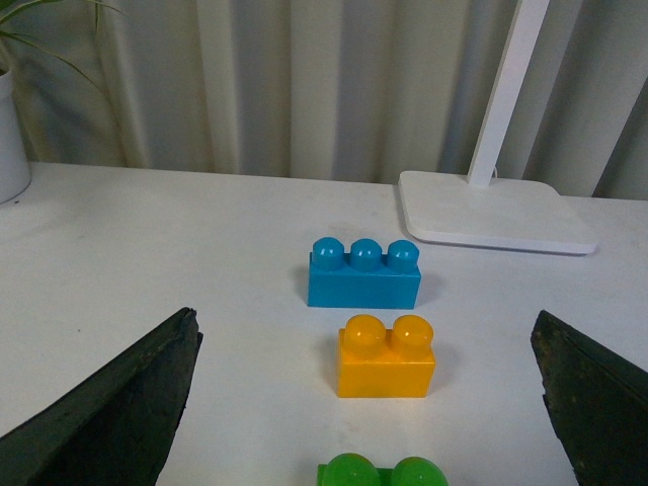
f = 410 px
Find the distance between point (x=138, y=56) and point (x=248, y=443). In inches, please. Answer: It comes to 20.8in.
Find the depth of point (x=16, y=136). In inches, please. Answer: I'd estimate 18.8in.
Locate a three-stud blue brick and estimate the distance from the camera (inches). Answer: (x=363, y=274), 13.4in
